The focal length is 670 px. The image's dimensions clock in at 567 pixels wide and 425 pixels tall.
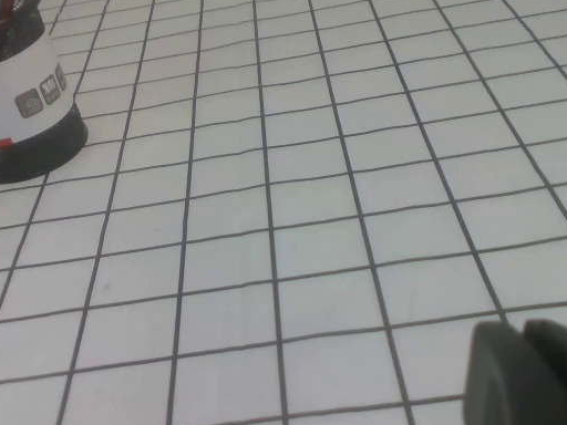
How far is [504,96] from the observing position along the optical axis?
0.43m

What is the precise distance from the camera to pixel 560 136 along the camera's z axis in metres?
0.39

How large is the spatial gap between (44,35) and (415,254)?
270 mm

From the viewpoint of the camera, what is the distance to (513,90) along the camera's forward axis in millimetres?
432

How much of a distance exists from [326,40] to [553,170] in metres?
0.23

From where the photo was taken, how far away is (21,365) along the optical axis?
1.024ft

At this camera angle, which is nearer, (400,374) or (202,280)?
(400,374)

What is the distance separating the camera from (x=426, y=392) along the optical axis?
264 mm

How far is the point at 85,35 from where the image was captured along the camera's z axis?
615mm

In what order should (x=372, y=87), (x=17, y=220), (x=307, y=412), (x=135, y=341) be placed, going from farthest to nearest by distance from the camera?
(x=372, y=87) > (x=17, y=220) > (x=135, y=341) > (x=307, y=412)

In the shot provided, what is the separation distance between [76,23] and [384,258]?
0.44 m

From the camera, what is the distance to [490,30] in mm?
500

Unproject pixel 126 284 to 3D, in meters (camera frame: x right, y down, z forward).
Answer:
(-0.082, 0.038, 0.345)

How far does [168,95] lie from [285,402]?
0.971 feet

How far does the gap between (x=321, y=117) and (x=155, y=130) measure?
0.12 m

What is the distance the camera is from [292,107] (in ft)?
1.50

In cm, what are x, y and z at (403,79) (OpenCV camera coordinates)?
(8.1, -9.1, 46.4)

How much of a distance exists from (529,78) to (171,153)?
0.23 metres

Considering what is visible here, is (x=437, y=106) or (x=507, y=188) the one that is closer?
(x=507, y=188)

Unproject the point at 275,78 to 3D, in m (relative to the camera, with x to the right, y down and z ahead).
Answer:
(-0.006, -0.099, 0.497)

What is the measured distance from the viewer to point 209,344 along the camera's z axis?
30.3 centimetres

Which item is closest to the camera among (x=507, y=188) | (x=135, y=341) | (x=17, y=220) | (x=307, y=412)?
(x=307, y=412)

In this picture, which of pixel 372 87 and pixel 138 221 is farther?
pixel 372 87
